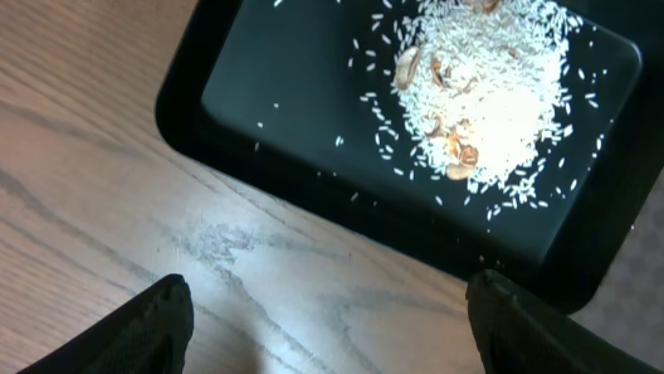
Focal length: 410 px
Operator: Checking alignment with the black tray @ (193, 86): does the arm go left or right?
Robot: left
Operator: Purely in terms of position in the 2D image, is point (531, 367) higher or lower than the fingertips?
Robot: lower
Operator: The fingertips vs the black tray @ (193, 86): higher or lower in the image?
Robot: lower
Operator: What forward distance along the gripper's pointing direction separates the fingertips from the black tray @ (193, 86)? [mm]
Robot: 164
